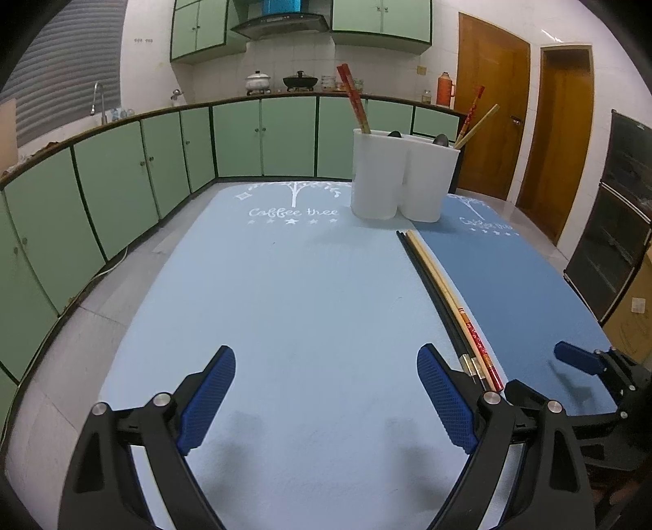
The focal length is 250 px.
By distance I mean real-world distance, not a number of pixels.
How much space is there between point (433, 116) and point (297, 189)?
174.4 cm

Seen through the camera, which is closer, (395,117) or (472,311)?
(472,311)

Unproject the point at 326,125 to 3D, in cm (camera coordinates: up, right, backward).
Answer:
(117.2, 0.1, -168.3)

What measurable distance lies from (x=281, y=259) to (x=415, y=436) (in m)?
0.209

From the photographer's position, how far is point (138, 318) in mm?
186

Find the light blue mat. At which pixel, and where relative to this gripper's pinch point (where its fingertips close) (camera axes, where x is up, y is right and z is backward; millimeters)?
(285, 306), offset (10, -34, -82)

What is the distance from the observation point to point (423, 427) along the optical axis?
0.131 metres

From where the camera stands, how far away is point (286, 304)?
0.701ft

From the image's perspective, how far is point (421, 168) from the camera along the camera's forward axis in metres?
0.302

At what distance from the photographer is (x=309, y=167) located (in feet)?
6.321

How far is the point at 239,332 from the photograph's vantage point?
187 mm

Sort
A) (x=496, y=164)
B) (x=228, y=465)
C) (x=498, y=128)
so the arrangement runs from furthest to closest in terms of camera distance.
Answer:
(x=496, y=164)
(x=498, y=128)
(x=228, y=465)

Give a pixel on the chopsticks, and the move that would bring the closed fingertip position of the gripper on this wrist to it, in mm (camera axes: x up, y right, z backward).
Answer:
(444, 294), offset (18, 116, -94)

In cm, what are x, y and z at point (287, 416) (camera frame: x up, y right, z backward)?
(-8.7, -2.4, -13.8)

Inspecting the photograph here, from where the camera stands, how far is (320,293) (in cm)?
22.7

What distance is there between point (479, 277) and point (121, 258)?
5.341ft

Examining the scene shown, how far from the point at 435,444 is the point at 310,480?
80 millimetres

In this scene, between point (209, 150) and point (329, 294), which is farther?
point (209, 150)

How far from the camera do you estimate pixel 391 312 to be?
211 millimetres
